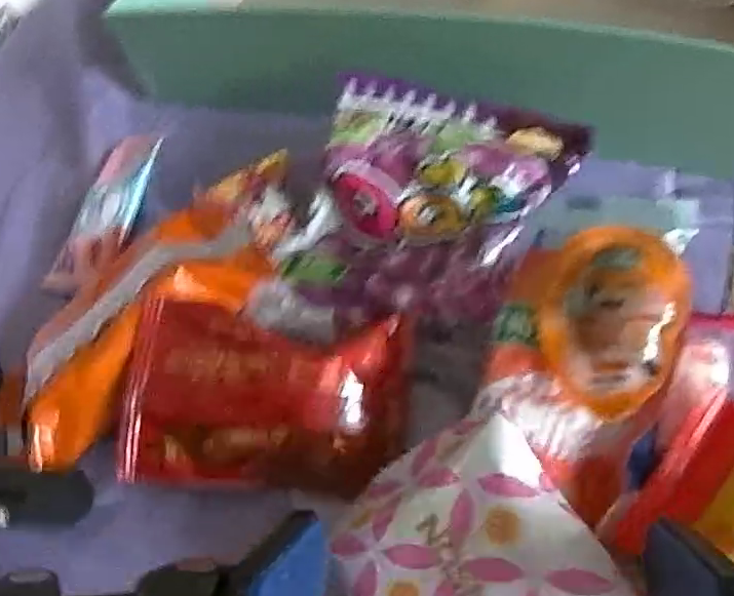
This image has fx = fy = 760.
Point [149, 399] and point [575, 363]: which one is nearer to the camera? Tell me briefly. -> Should be point [575, 363].
Let me know the depth of point [453, 385]. Tell me briefly. -> Looks like 9 in.
Report the point-to-point distance between point [403, 75] and point [453, 385]. Tell me briefly. -> ~5 in
